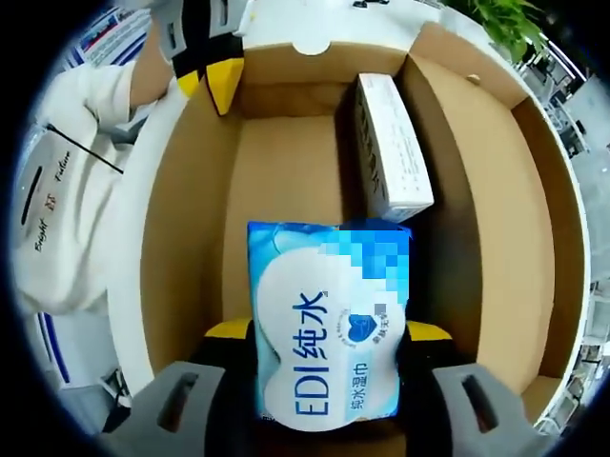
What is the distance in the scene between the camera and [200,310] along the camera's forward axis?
0.113m

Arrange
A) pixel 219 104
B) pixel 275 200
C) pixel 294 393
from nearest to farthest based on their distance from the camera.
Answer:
1. pixel 294 393
2. pixel 219 104
3. pixel 275 200

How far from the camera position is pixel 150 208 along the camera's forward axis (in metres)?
0.071

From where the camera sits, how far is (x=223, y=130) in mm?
139

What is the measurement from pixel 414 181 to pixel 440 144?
0.029 meters

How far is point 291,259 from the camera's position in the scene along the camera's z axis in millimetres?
94

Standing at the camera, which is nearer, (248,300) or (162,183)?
(162,183)

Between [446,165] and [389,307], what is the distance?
0.264 feet

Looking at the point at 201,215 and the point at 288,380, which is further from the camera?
the point at 201,215

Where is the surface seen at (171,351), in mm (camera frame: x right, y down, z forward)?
(-82, 66, 72)

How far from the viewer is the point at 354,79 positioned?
129mm

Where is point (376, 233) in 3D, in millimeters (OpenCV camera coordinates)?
(28, 1, 101)

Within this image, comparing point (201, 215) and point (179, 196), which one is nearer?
point (179, 196)

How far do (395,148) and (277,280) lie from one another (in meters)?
0.096

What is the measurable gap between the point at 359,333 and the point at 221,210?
5.41 inches

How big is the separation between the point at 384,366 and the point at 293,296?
59mm

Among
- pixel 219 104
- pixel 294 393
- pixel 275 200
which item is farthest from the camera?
pixel 275 200

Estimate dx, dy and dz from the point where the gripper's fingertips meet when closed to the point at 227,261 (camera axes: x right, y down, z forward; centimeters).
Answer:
(-8.8, -3.1, 2.4)

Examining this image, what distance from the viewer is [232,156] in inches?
6.45

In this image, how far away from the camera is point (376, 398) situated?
0.075m

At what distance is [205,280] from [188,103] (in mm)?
122

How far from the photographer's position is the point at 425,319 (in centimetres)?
10.4

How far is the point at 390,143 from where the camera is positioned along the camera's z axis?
0.342 ft

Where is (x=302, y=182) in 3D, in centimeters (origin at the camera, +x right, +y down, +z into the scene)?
(-1.5, -4.2, 16.6)

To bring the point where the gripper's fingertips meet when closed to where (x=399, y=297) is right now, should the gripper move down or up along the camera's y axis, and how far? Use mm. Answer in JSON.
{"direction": "up", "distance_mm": 23}

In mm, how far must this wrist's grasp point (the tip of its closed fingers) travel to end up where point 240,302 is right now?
78

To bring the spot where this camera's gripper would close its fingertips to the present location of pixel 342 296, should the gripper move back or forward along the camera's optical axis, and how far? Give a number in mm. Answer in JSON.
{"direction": "back", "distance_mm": 39}
